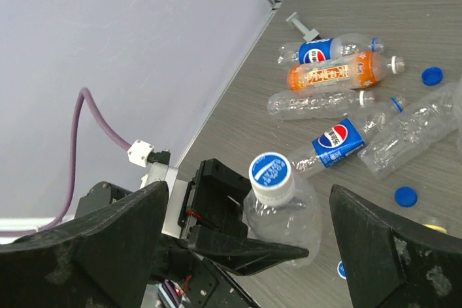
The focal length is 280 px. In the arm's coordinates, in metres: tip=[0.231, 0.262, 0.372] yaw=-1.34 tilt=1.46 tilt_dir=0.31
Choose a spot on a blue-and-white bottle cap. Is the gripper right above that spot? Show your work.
Blue-and-white bottle cap: pixel (270, 172)
Going straight down, the gripper lands at: (389, 278)
Gap right in the image ≈ -0.005 m
Gap up in the image ≈ 0.028 m
Image right, in the arm's axes = (cos(yaw), sin(yaw)) = (cos(-1.34), sin(-1.34)) = (0.229, -0.973)
Image up, in the arm's axes = (-sin(yaw), cos(yaw)) = (0.973, 0.229)
Move = gap right · image right + gap up · image up = -0.005 · (0.229, -0.973) + 0.028 · (0.973, 0.229) = (0.026, 0.011) m
New position = tip + move = (0.231, 0.262) + (0.026, 0.011) = (0.257, 0.273) m
Distance to move = √(0.026² + 0.011²) = 0.028 m
Lined up (within 0.02 m)? 0.028 ≥ 0.02, so no
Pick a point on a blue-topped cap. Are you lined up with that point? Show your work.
Blue-topped cap: pixel (406, 194)
Going straight down, the gripper lands at: (389, 278)
Gap right in the image ≈ 0.052 m
Gap up in the image ≈ 0.112 m
Image right, in the arm's axes = (cos(yaw), sin(yaw)) = (cos(-1.34), sin(-1.34)) = (0.229, -0.973)
Image up, in the arm's axes = (-sin(yaw), cos(yaw)) = (0.973, 0.229)
Move = gap right · image right + gap up · image up = 0.052 · (0.229, -0.973) + 0.112 · (0.973, 0.229) = (0.121, -0.025) m
New position = tip + move = (0.231, 0.262) + (0.121, -0.025) = (0.352, 0.237) m
Distance to move = √(0.121² + (-0.025)²) = 0.124 m
Lined up (within 0.02 m)? 0.124 ≥ 0.02, so no
